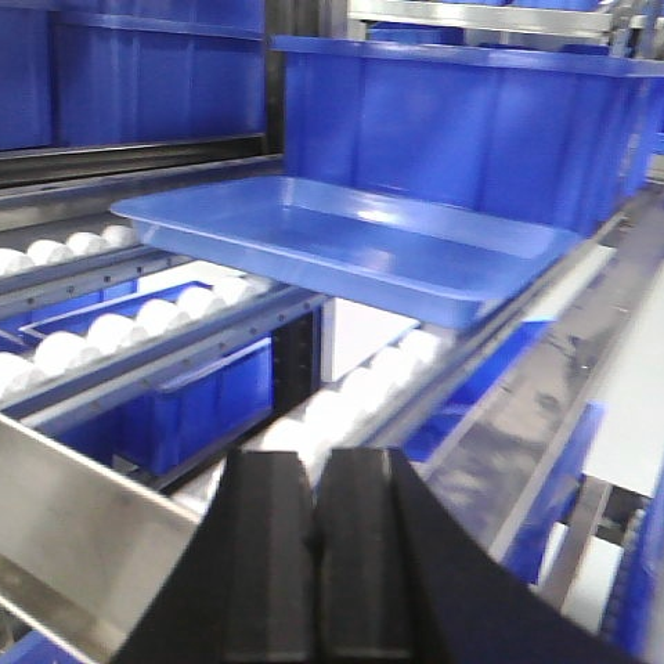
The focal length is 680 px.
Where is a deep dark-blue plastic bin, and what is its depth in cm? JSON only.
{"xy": [136, 79], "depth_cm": 82.5}
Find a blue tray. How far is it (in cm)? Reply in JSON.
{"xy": [246, 217], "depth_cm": 65.9}
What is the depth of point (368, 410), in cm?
34.0
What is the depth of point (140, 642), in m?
0.069
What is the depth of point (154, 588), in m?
0.224
